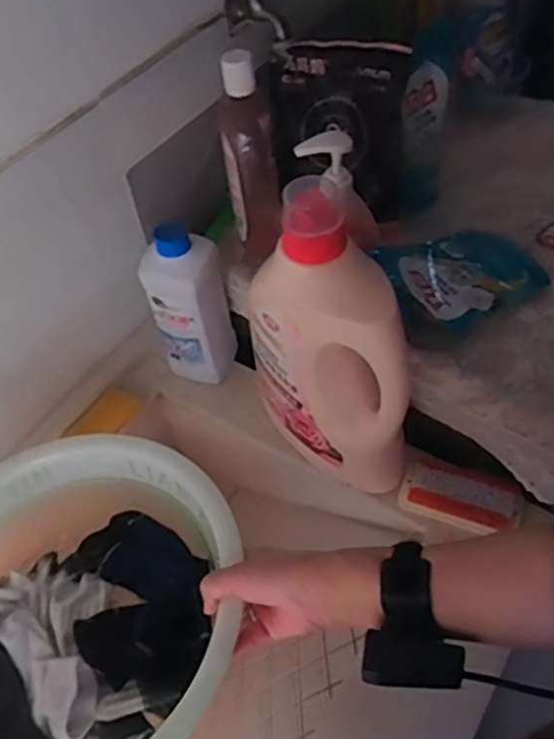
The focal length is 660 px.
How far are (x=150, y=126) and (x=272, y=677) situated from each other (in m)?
0.632

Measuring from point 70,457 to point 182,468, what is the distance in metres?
0.124

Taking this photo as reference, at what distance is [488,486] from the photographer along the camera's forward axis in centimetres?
75.1

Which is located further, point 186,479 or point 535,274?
point 535,274

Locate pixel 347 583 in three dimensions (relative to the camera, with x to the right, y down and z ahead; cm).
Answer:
(5.3, 15.9, 49.1)

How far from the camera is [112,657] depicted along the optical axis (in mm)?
574

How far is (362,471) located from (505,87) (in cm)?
65.0

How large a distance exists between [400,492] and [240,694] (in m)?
0.286

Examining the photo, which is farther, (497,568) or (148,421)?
(148,421)

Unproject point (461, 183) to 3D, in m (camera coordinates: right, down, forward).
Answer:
(0.263, -0.264, 0.942)

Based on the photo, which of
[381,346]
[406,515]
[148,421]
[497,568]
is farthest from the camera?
[148,421]

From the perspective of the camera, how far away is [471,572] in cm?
46.5

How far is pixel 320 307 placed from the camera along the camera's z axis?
0.622m

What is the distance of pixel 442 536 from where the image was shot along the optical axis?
74.8 centimetres

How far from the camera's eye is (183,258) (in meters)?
0.766

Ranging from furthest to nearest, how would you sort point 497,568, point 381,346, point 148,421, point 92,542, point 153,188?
point 148,421 > point 153,188 > point 92,542 > point 381,346 > point 497,568

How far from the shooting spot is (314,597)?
501 mm

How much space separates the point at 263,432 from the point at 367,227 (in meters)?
0.284

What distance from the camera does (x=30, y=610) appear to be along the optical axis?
2.125 feet

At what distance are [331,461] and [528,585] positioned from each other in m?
0.347

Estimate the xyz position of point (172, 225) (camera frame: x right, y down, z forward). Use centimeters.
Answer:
(-11.8, -16.3, 75.7)

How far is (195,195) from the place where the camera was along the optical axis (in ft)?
2.869
